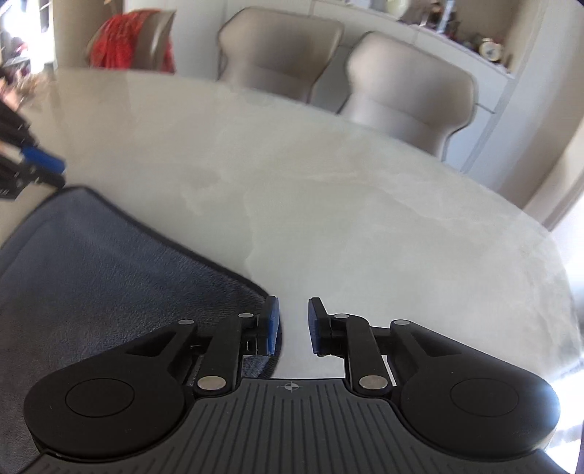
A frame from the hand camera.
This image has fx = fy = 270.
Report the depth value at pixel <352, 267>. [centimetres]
Its depth is about 23.4 centimetres.
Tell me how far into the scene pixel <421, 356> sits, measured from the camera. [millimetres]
Looks like 67 millimetres.
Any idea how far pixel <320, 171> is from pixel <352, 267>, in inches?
The distance is about 5.1 inches.
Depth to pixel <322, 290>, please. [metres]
That's 0.215 metres.
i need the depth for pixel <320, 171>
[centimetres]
Maybe 30.9 centimetres.
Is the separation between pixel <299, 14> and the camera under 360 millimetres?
no
